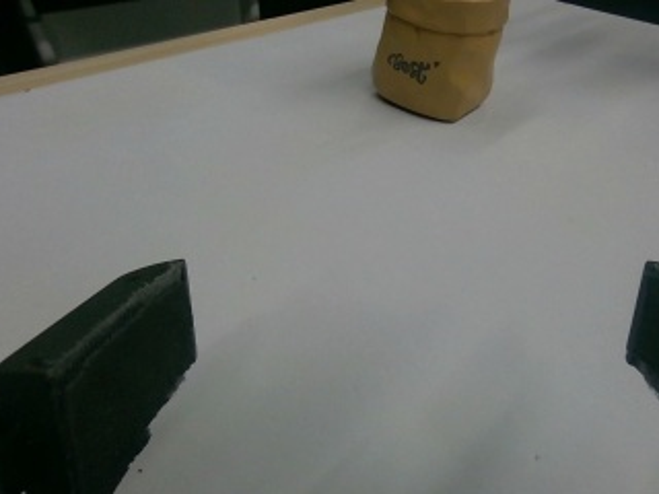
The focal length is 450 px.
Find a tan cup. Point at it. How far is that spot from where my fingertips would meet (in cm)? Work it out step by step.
Where the fingertips would meet: at (408, 276), depth ≈ 11.4 cm
Tan cup: at (441, 33), depth ≈ 27.0 cm
Ahead = object depth - fingertip depth = 27.0 - 11.4 = 15.6 cm
Right of the fingertips ≈ 3.3 cm
Down from the fingertips ≈ -13.6 cm
Straight-line distance = √(ahead² + right² + down²) = √(15.6² + 3.3² + (-13.6)²) = 21.0 cm
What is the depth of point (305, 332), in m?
0.171
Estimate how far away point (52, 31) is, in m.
1.348
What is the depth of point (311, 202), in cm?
23.3
